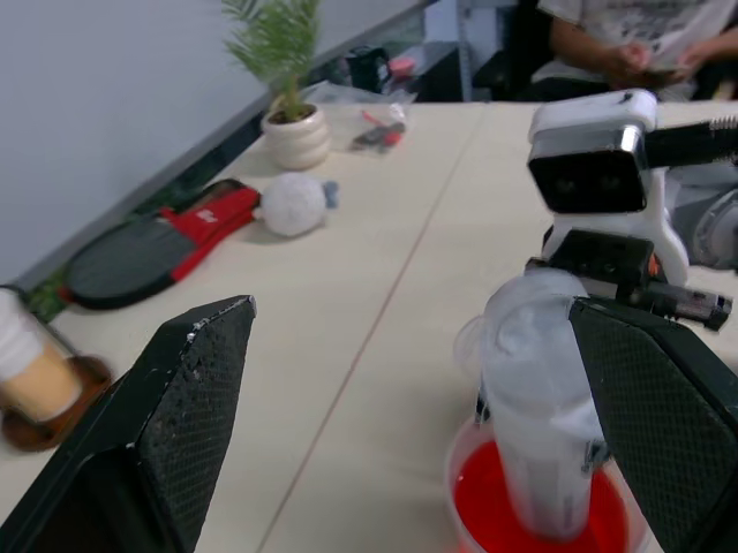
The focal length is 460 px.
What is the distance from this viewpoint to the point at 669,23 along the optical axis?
1016mm

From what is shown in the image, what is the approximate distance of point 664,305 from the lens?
18.1 centimetres

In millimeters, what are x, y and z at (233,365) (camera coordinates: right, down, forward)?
(-26, 17, 87)

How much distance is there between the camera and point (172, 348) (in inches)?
2.80

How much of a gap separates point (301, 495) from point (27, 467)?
9.93 inches

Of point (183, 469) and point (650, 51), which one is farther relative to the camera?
point (650, 51)

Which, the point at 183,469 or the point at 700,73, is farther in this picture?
the point at 700,73

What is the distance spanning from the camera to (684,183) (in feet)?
0.819

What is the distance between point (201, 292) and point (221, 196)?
0.166m

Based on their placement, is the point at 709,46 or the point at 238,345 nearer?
the point at 238,345

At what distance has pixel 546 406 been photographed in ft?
0.563

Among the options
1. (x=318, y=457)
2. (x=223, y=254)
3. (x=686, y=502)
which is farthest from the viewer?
(x=223, y=254)

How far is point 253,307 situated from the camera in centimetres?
10.3

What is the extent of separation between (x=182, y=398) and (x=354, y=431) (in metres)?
0.312

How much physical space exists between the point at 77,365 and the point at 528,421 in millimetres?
418

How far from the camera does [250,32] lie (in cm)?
57.8

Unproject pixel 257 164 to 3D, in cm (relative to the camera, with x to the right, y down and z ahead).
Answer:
(-17.6, -18.2, 73.1)

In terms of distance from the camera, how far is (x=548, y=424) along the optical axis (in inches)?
6.82

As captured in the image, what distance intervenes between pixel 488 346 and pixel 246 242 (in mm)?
450

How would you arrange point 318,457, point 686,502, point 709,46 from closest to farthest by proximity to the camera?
point 686,502 → point 318,457 → point 709,46

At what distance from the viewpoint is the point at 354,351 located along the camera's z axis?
42.0 centimetres

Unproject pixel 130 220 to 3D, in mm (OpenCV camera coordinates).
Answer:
(-329, -79, 632)

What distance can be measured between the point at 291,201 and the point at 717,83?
3.378 feet
